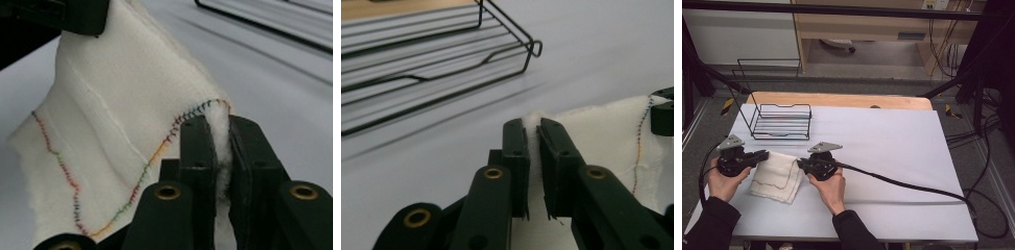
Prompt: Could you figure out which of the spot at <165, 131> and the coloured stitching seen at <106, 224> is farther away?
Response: I think the coloured stitching seen at <106, 224>.

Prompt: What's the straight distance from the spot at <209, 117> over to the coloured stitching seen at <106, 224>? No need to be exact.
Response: roughly 4 inches

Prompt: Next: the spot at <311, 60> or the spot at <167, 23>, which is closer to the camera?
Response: The spot at <311, 60> is closer.

